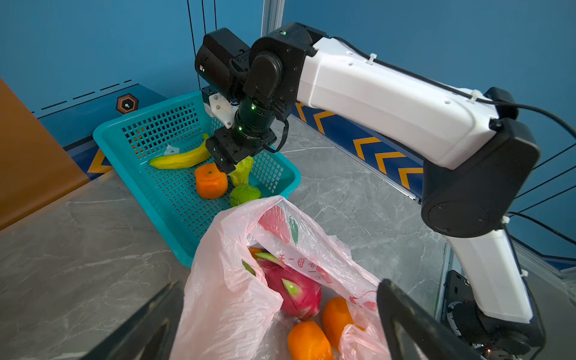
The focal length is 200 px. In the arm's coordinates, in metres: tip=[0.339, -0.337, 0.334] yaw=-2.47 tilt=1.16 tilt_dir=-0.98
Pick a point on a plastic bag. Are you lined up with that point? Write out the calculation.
Plastic bag: at (231, 315)
Spot straight below the gripper: (254, 325)
Offset right in the image ≈ -0.024 m
Offset up in the image ≈ 0.010 m
Image right, in the arm's axes = (cos(yaw), sin(yaw)) = (cos(-2.47), sin(-2.47)) = (-0.783, -0.622)
Image up, in the arm's axes = (-sin(yaw), cos(yaw)) = (0.622, -0.783)
Move = offset right × image right + offset up × image up = -0.024 × (-0.783, -0.622) + 0.010 × (0.622, -0.783) = (0.025, 0.007) m
Goal = tip + move = (0.339, -0.337) + (0.025, 0.007) = (0.364, -0.330) m
Distance to move = √(0.025² + 0.007²) = 0.026 m
Lined up (within 0.02 m)? 0.026 ≥ 0.02, so no
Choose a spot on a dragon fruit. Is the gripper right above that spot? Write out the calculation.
Dragon fruit: at (301, 290)
Spot straight below the gripper: (254, 325)
Offset right in the image ≈ 0.075 m
Offset up in the image ≈ 0.050 m
Image right, in the arm's axes = (cos(yaw), sin(yaw)) = (cos(-2.47), sin(-2.47)) = (-0.783, -0.622)
Image up, in the arm's axes = (-sin(yaw), cos(yaw)) = (0.622, -0.783)
Move = offset right × image right + offset up × image up = 0.075 × (-0.783, -0.622) + 0.050 × (0.622, -0.783) = (-0.028, -0.086) m
Goal = tip + move = (0.339, -0.337) + (-0.028, -0.086) = (0.311, -0.423) m
Distance to move = √((-0.028)² + (-0.086)²) = 0.090 m
Lined up (within 0.02 m)? 0.090 ≥ 0.02, so no
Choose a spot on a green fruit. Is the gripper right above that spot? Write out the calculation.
Green fruit: at (244, 193)
Spot straight below the gripper: (254, 325)
Offset right in the image ≈ -0.026 m
Offset up in the image ≈ 0.220 m
Image right, in the arm's axes = (cos(yaw), sin(yaw)) = (cos(-2.47), sin(-2.47)) = (-0.783, -0.622)
Image up, in the arm's axes = (-sin(yaw), cos(yaw)) = (0.622, -0.783)
Move = offset right × image right + offset up × image up = -0.026 × (-0.783, -0.622) + 0.220 × (0.622, -0.783) = (0.157, -0.156) m
Goal = tip + move = (0.339, -0.337) + (0.157, -0.156) = (0.496, -0.493) m
Distance to move = √(0.157² + (-0.156)²) = 0.221 m
Lined up (within 0.02 m)? 0.221 ≥ 0.02, so no
